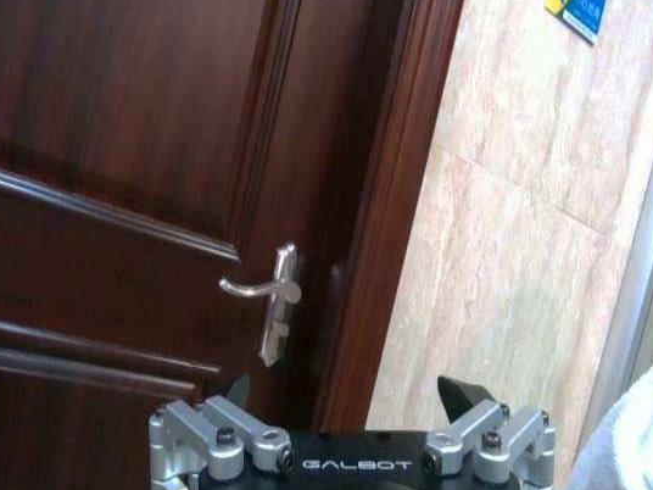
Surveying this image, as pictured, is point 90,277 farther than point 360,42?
No

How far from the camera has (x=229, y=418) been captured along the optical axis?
135mm

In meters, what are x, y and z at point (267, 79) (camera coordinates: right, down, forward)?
(-0.083, -0.173, 0.557)

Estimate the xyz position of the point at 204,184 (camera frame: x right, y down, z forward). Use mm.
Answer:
(-168, -62, 540)

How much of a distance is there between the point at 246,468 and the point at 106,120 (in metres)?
0.475

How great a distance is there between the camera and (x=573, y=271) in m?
0.680

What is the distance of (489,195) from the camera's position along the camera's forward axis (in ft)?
1.958

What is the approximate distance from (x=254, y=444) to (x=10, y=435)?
534mm

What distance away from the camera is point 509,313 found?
63.5 cm

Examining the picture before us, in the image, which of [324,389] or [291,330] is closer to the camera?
[324,389]

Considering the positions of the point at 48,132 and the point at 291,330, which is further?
the point at 291,330

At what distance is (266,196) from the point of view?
1.877 ft

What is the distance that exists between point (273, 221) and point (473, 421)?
468 millimetres

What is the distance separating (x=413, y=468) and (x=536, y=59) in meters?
0.621

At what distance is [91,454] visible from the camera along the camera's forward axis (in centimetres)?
52.1

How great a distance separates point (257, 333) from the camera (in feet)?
1.918

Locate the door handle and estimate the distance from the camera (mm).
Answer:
[272,311], 576 mm

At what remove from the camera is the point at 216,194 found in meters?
0.548
